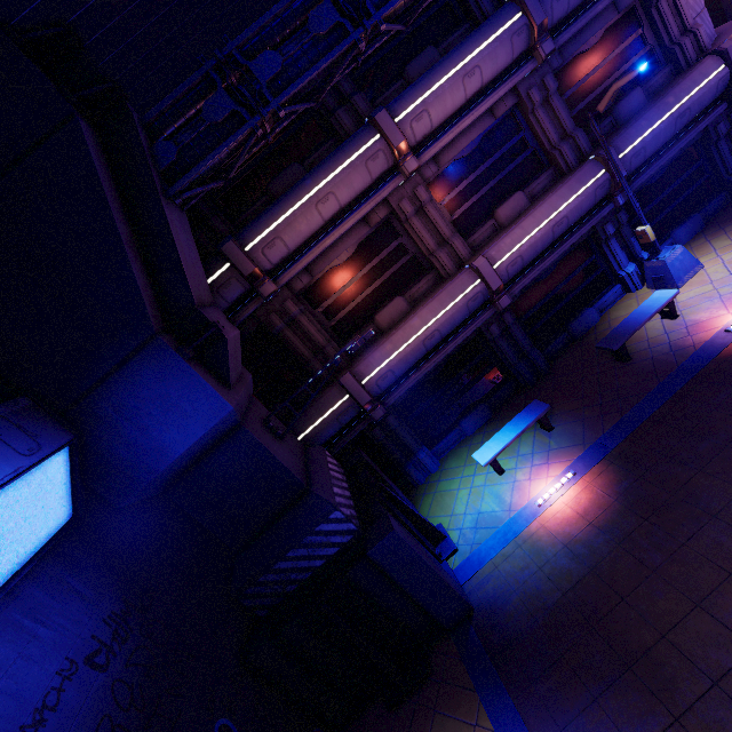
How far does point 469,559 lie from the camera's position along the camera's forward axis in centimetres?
877

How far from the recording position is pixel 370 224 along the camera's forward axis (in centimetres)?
1083

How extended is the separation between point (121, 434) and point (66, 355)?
1.54m

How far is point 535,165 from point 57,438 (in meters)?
14.0

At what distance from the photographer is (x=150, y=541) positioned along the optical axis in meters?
7.29

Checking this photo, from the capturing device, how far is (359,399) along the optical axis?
1048cm

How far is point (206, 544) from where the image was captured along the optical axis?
337 inches

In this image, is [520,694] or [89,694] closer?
[89,694]

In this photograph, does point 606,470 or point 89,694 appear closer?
point 89,694

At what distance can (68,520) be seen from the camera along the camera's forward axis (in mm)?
6098

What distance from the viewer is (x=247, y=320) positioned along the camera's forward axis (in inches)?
414

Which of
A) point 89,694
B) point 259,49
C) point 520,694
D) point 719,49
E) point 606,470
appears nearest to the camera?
point 89,694

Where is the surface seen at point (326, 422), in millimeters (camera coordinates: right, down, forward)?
(-1132, 1624, 10500)

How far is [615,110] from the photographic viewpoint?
11.5 meters

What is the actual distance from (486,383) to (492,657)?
7802 millimetres

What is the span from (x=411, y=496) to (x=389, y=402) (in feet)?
11.4

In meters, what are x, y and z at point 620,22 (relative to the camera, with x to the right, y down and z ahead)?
(7.87, -10.62, 11.31)

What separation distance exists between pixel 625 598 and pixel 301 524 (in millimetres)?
5850

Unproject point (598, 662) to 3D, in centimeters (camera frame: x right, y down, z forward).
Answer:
(369, 470, 580)

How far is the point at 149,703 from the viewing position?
521 centimetres

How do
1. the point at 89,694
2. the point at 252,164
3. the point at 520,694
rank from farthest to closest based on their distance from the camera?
the point at 252,164 > the point at 520,694 > the point at 89,694

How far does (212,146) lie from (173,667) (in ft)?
29.5

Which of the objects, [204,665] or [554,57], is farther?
[554,57]
